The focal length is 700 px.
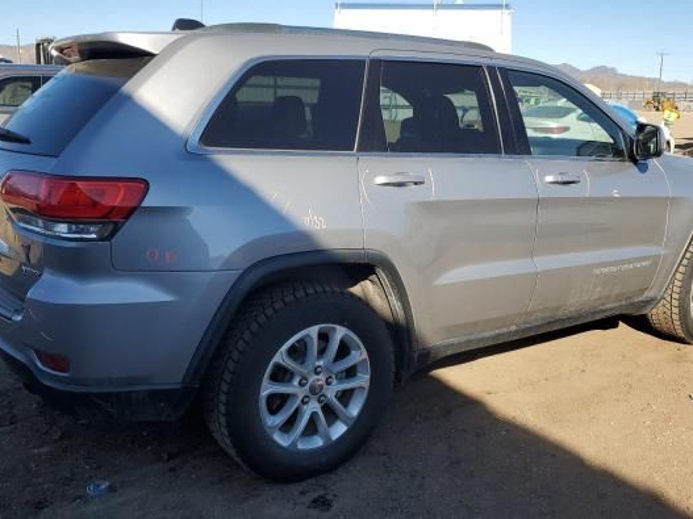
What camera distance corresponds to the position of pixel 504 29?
66.6ft

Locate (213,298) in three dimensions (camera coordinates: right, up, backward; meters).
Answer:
(-0.49, -0.14, -2.57)

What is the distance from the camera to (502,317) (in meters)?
3.53

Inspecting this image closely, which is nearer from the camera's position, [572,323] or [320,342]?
[320,342]

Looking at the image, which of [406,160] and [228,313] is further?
[406,160]

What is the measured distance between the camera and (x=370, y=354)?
3016mm

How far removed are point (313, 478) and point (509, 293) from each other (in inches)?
51.8

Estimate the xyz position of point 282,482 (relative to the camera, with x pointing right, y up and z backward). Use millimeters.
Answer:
(-269, -934, -2928)

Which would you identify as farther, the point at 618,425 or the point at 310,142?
the point at 618,425

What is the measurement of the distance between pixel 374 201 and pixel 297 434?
1023 mm

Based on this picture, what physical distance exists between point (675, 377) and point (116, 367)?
327 cm

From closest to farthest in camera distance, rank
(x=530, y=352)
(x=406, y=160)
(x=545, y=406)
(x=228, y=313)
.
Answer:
(x=228, y=313), (x=406, y=160), (x=545, y=406), (x=530, y=352)

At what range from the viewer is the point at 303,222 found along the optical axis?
273 cm

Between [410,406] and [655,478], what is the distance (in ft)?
3.96

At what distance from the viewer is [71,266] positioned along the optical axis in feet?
7.93

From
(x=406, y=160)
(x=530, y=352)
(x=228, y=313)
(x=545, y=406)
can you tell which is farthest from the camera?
(x=530, y=352)

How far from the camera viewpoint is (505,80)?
355 centimetres

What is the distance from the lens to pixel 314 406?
2.94 metres

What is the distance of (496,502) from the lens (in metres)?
2.86

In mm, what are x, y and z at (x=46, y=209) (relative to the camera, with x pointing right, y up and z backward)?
(-1051, 176, -2438)

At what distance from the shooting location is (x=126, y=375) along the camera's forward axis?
2539 mm

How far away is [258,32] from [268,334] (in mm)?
1244

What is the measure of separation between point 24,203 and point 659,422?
316cm
